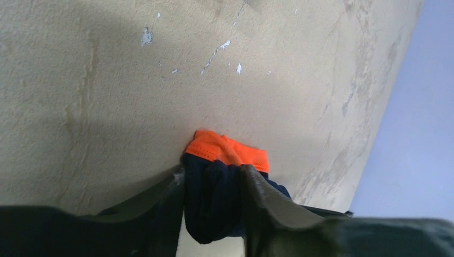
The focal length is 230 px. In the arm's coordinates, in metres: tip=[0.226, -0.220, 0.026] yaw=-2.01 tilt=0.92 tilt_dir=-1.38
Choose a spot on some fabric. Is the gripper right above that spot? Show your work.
Fabric: pixel (214, 156)
Where the gripper would land: (218, 169)
Gap right in the picture ≈ 0.000 m
Gap up in the picture ≈ 0.009 m
Picture right, in the arm's axes = (cos(yaw), sin(yaw)) = (cos(-2.01), sin(-2.01)) = (-0.425, -0.905)
Picture up, in the arm's axes = (-sin(yaw), cos(yaw)) = (0.905, -0.425)
Move = gap right × picture right + gap up × picture up = 0.000 × (-0.425, -0.905) + 0.009 × (0.905, -0.425) = (0.008, -0.004) m
New position = tip + move = (0.226, -0.220) + (0.008, -0.004) = (0.234, -0.224) m
Distance to move = √(0.008² + (-0.004)²) = 0.009 m
Lined up (within 0.02 m)? 0.009 < 0.02, so yes
